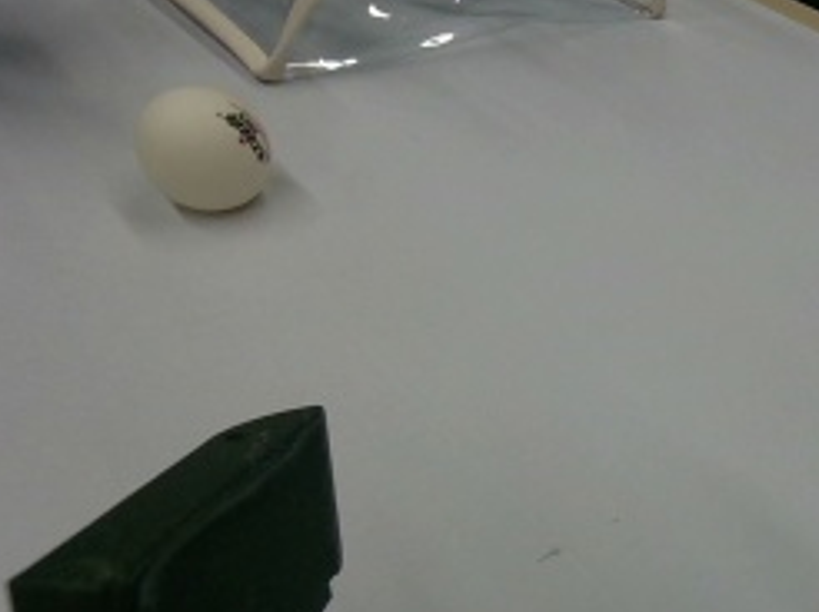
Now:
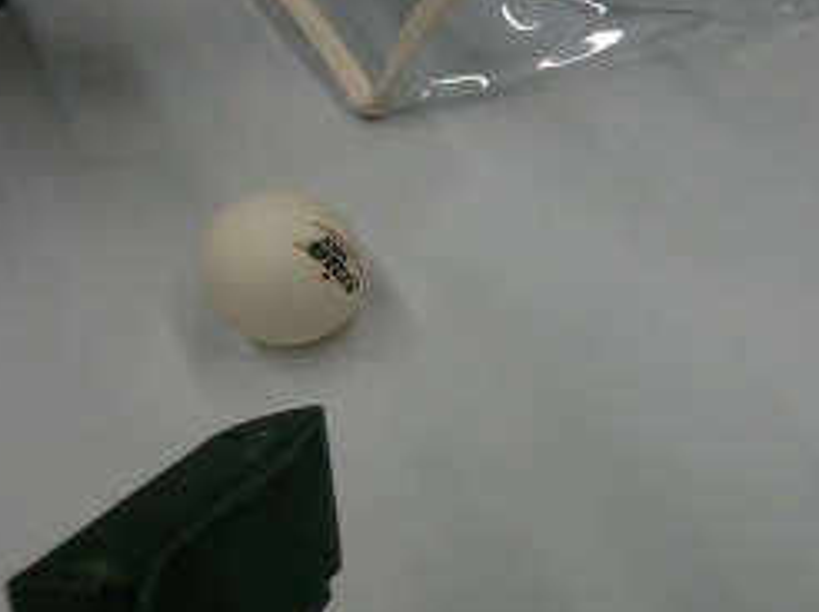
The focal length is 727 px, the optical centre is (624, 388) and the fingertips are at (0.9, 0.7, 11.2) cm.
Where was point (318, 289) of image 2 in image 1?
[235, 154]
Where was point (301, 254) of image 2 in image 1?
[220, 122]
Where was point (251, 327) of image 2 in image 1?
[179, 191]
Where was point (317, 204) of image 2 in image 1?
[231, 97]
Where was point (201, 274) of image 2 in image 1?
[138, 147]
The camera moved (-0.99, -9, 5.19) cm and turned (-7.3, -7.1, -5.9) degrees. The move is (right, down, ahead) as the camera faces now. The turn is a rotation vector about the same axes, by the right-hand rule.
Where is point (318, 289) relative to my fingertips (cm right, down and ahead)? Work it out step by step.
Match in image 1: (235, 154)
Lens distortion: small
Without the rotation = (235, 154) rotated by (7.3, 7.1, 5.9) degrees = (357, 28)
Parallax in y = 28 - 289 = -261 px
Pixels from centre = 28 - 388 = -360 px
Depth = (focal length × move down - pixels from centre × move ahead) / parallax = (727 × (-9) - (-360) × 5.19) / (-261) = (-6543 - (-1868.4)) / (-261) = -4674.6 / (-261) = 17.9 cm
Right of the camera = (x - centre x) × depth / focal length = (318 - 624) × 17.9 / 727 = -7.5 cm
Down from the camera = (y - centre y) × depth / focal length = (289 - 388) × 17.9 / 727 = -2.4 cm
From the fingertips = (right, down, depth) - fingertips = (-7.5, -2.4, 17.9) - (0.9, 0.7, 11.2) = (-8.4, -3.1, 6.7) cm
Between the fingers? no
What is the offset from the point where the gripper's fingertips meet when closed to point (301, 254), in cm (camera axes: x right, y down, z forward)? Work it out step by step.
Match in image 1: (220, 122)
Lens distortion: small
Without the rotation = (220, 122) rotated by (7.3, 7.1, 5.9) degrees = (345, -6)
Parallax in y = -6 - 254 = -260 px
Pixels from centre = -6 - 388 = -394 px
Depth = (focal length × move down - pixels from centre × move ahead) / parallax = (727 × (-9) - (-394) × 5.19) / (-260) = (-6543 - (-2044.86)) / (-260) = -4498.14 / (-260) = 17.3 cm
Right of the camera = (x - centre x) × depth / focal length = (301 - 624) × 17.3 / 727 = -7.7 cm
Down from the camera = (y - centre y) × depth / focal length = (254 - 388) × 17.3 / 727 = -3.2 cm
From the fingertips = (right, down, depth) - fingertips = (-7.7, -3.2, 17.3) - (0.9, 0.7, 11.2) = (-8.6, -3.9, 6.1) cm
Between the fingers? no
